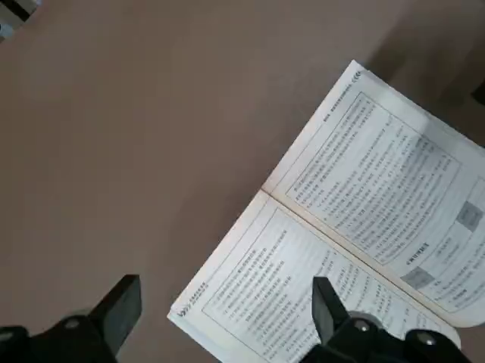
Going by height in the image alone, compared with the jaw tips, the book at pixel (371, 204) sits higher.
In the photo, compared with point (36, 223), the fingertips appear lower.
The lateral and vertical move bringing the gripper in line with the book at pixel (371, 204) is 13.1 cm to the right and 1.5 cm up.
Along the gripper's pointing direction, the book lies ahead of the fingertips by 13.7 cm.
